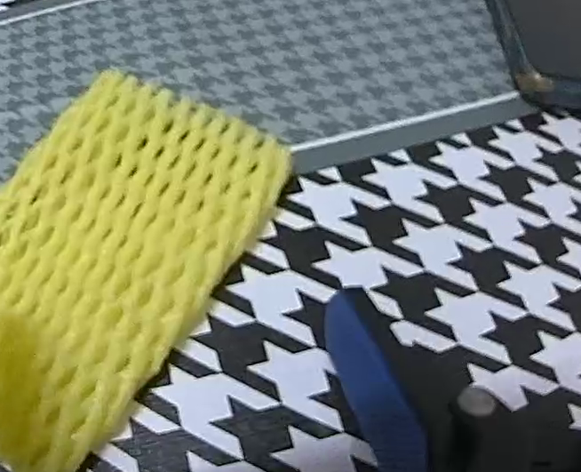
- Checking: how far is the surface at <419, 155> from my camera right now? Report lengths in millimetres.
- around 171 millimetres
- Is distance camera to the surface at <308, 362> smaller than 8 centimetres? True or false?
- false
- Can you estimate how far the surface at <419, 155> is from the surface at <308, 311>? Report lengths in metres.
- around 0.064 metres
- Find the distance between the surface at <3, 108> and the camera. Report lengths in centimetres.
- around 17.2 centimetres
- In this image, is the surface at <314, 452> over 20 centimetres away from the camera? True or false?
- false
